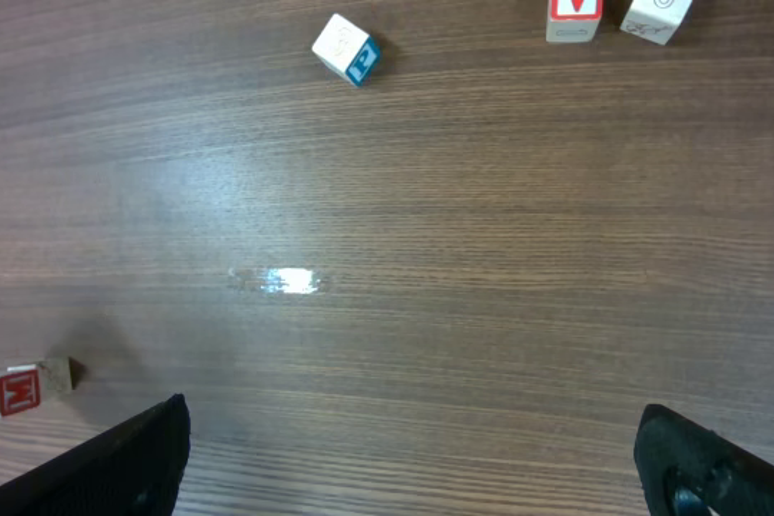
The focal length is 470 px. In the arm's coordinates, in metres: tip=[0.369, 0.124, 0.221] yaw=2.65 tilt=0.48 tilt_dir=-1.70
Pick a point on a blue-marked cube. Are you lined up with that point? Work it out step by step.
Blue-marked cube: pixel (346, 48)
Spot straight below the gripper: (474, 312)
Offset right in the picture ≈ -0.084 m
Offset up in the picture ≈ 0.180 m
Picture right, in the arm's axes = (cos(yaw), sin(yaw)) = (cos(2.65), sin(2.65)) = (-0.882, 0.472)
Picture up, in the arm's axes = (-sin(yaw), cos(yaw)) = (-0.472, -0.882)
Move = offset right × picture right + offset up × picture up = -0.084 × (-0.882, 0.472) + 0.180 × (-0.472, -0.882) = (-0.011, -0.198) m
Target = tip + move = (0.369, 0.124) + (-0.011, -0.198) = (0.358, -0.074) m
Length of the move = √((-0.011)² + (-0.198)²) = 0.198 m
Lined up (within 0.02 m)? 0.198 ≥ 0.02, so no
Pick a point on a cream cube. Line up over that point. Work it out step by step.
Cream cube: pixel (575, 22)
Spot straight below the gripper: (474, 312)
Offset right in the picture ≈ 0.065 m
Offset up in the picture ≈ 0.184 m
Picture right, in the arm's axes = (cos(yaw), sin(yaw)) = (cos(2.65), sin(2.65)) = (-0.882, 0.472)
Picture up, in the arm's axes = (-sin(yaw), cos(yaw)) = (-0.472, -0.882)
Move = offset right × picture right + offset up × picture up = 0.065 × (-0.882, 0.472) + 0.184 × (-0.472, -0.882) = (-0.144, -0.132) m
Target = tip + move = (0.369, 0.124) + (-0.144, -0.132) = (0.225, -0.008) m
Length of the move = √((-0.144)² + (-0.132)²) = 0.195 m
Lined up before the move (within 0.02 m)? 0.195 ≥ 0.02, so no
